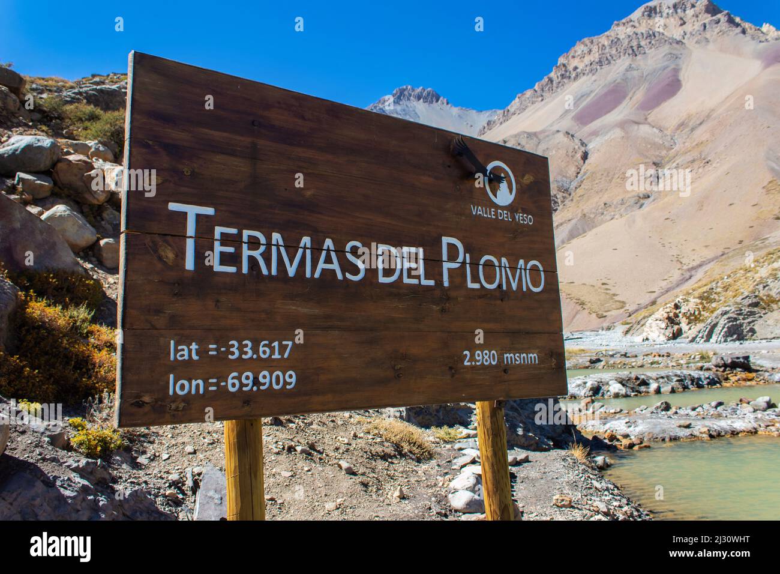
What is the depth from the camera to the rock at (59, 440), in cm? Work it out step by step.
Edges: (49, 442), (68, 437)
True size across the line of sight ≈ 19.8 cm
Size in pixels = √((68 − 49)² + (442 − 437)²) = 20 px
Focal length ≈ 550 px
Depth = focal length × true size ÷ size in pixels = 550 × 19.8 ÷ 20 = 544.5 cm
